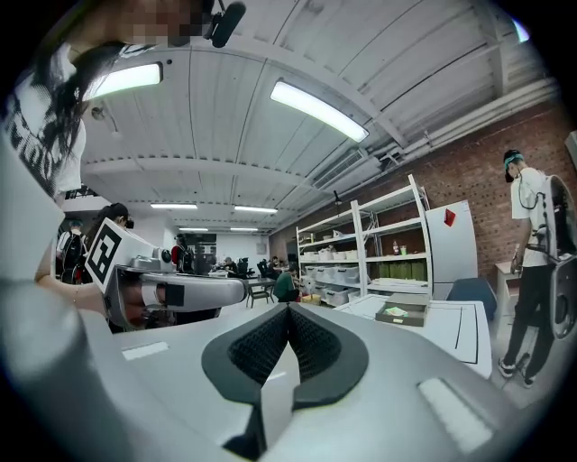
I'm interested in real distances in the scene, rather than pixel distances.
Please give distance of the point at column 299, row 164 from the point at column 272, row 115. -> 1.18 m
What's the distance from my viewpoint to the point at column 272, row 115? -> 1.44 m
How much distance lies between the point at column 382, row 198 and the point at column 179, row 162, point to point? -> 3.35 m
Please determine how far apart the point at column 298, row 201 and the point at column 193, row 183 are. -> 3.04 m
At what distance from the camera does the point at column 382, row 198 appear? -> 1.70 m
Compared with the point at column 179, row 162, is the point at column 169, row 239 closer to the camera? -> no
